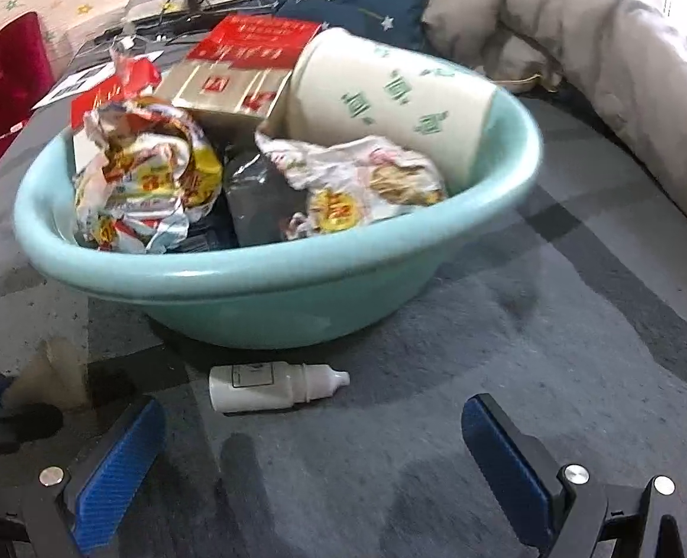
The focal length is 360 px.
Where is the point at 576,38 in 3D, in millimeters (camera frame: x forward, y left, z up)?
(334, -317, 323)

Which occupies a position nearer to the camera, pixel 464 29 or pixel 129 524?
pixel 129 524

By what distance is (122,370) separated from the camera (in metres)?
0.14

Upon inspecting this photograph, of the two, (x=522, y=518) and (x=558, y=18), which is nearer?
(x=522, y=518)

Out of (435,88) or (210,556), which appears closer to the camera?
(210,556)

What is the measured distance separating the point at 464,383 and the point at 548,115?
42.2cm

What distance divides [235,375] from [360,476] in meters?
0.07

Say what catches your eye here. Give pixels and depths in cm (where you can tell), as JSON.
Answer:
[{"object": "small brownish crumpled scrap", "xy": [51, 370]}, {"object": "small white dropper bottle", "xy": [275, 385], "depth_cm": 14.5}, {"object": "paper cup", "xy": [394, 101]}, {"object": "teal basin", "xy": [263, 276], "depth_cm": 8.6}]

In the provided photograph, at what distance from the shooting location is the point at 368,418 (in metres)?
0.15

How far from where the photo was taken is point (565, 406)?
0.496 feet

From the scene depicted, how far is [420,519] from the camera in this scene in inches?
4.94

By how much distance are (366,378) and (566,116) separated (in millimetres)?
486

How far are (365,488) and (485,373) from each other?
0.08 meters

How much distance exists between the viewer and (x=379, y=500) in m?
0.13

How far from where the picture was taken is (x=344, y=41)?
0.514ft

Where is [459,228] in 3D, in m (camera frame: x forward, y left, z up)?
(0.101, -0.034, 0.015)

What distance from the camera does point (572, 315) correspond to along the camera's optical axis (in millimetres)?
190

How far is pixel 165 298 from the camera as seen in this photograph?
0.278 feet
